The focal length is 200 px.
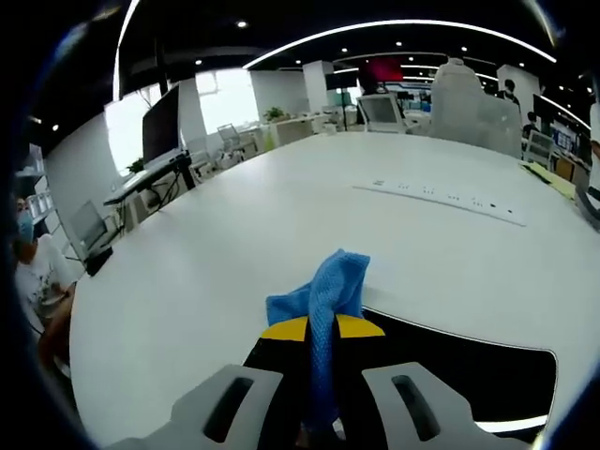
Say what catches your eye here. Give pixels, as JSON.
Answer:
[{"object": "mirror", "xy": [450, 361]}]

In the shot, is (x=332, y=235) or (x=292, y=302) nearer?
(x=292, y=302)

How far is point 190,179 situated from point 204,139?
4187 millimetres

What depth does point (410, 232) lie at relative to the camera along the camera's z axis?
201 millimetres

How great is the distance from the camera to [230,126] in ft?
10.863

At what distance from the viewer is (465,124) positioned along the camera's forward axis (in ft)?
1.864

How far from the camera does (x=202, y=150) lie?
3781 mm

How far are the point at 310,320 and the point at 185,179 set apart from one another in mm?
769

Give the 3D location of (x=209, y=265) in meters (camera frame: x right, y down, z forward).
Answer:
(-0.120, 0.040, 0.204)

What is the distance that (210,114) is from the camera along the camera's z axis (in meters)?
3.631

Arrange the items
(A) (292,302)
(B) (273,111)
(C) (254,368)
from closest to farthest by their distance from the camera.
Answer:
(C) (254,368)
(A) (292,302)
(B) (273,111)

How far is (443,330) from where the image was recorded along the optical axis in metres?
0.104

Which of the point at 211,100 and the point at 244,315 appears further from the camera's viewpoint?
the point at 211,100

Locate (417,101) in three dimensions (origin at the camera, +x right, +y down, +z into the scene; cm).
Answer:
(314.8, -390.3, 443.4)

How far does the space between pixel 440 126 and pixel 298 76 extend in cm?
648.0

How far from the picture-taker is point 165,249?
24.9 cm

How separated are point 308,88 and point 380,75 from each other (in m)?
3.850

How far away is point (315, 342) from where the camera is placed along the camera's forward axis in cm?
8.7
